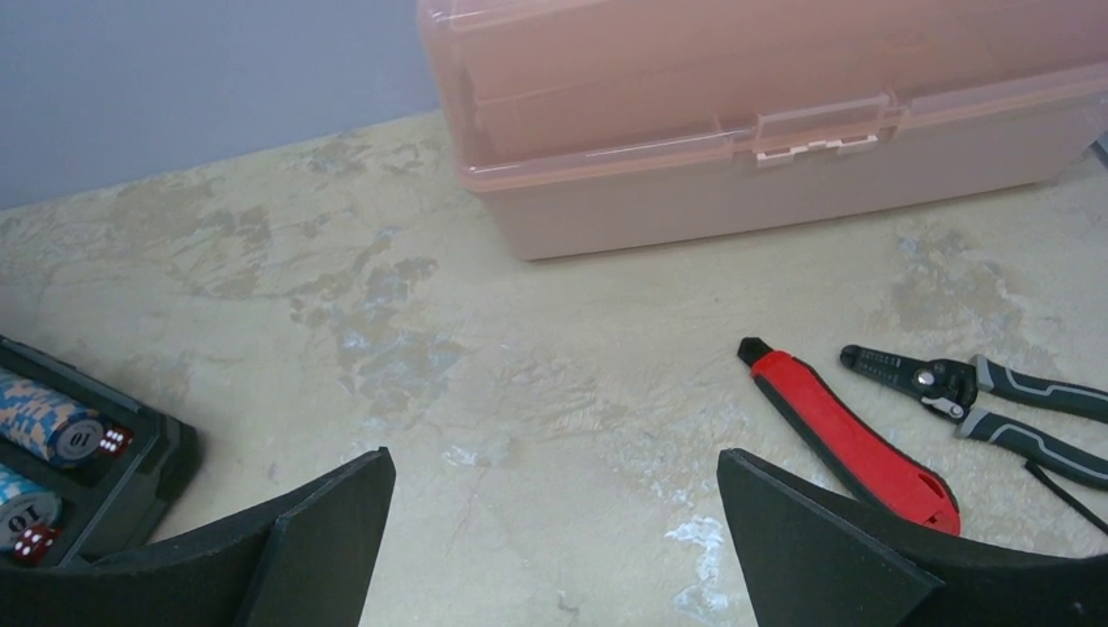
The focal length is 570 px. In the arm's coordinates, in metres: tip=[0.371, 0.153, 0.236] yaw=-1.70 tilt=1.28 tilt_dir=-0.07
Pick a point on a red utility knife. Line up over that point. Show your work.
Red utility knife: at (894, 483)
Spot straight below the gripper: (627, 571)
Gap right in the image ≈ 0.153 m
Gap up in the image ≈ 0.037 m
Image right, in the arm's axes = (cos(yaw), sin(yaw)) = (cos(-1.70), sin(-1.70)) = (-0.129, -0.992)
Image up, in the arm's axes = (-sin(yaw), cos(yaw)) = (0.992, -0.129)
Move = gap right × image right + gap up × image up = 0.153 × (-0.129, -0.992) + 0.037 × (0.992, -0.129) = (0.017, -0.157) m
New position = tip + move = (0.371, 0.153) + (0.017, -0.157) = (0.388, -0.004) m
Distance to move = √(0.017² + (-0.157)²) = 0.158 m
Lined up to begin with (within 0.02 m)? 0.158 ≥ 0.02, so no
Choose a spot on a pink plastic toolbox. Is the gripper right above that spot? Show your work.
Pink plastic toolbox: at (663, 120)
Spot straight below the gripper: (627, 571)
Gap right in the image ≈ 0.047 m
Gap up in the image ≈ 0.224 m
Image right, in the arm's axes = (cos(yaw), sin(yaw)) = (cos(-1.70), sin(-1.70)) = (-0.129, -0.992)
Image up, in the arm's axes = (-sin(yaw), cos(yaw)) = (0.992, -0.129)
Move = gap right × image right + gap up × image up = 0.047 × (-0.129, -0.992) + 0.224 × (0.992, -0.129) = (0.216, -0.076) m
New position = tip + move = (0.371, 0.153) + (0.216, -0.076) = (0.587, 0.077) m
Distance to move = √(0.216² + (-0.076)²) = 0.229 m
Lined up (within 0.02 m)? 0.229 ≥ 0.02, so no
